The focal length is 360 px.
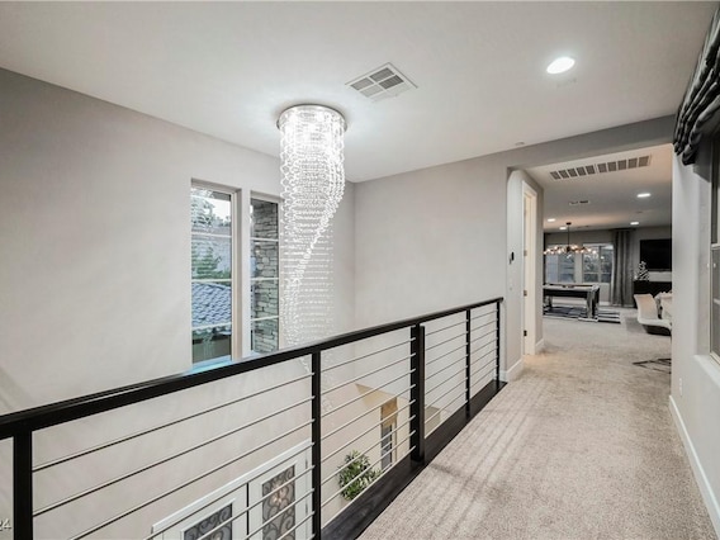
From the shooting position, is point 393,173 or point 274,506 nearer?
point 274,506

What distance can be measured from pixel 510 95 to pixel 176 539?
4426 mm

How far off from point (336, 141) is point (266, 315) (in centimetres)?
209

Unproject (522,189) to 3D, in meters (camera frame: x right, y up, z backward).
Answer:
(1.90, 0.95, -4.27)

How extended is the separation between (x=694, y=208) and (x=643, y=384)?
7.07 feet

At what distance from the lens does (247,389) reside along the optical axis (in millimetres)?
3411

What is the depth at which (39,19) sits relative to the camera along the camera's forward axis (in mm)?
1684

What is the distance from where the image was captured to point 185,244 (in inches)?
120

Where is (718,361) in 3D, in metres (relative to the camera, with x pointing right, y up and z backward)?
(1.98, -0.51, -2.06)

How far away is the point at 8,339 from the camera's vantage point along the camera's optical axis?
2.07 metres

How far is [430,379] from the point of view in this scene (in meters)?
4.36

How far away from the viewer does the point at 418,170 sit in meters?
4.44

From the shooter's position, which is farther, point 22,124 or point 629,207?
point 629,207

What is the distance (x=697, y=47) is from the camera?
2025 mm

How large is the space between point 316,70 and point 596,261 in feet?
41.2

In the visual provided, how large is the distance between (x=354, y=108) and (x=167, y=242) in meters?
1.87

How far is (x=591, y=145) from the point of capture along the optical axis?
3300 mm

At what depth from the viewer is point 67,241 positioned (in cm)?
233

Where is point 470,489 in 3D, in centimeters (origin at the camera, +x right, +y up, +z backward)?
(61, -121, -199)

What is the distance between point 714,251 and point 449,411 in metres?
2.97

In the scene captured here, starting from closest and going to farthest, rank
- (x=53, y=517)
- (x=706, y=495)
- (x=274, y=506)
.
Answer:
(x=706, y=495), (x=53, y=517), (x=274, y=506)

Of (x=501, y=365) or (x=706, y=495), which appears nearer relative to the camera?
(x=706, y=495)

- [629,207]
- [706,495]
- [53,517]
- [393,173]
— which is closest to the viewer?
[706,495]
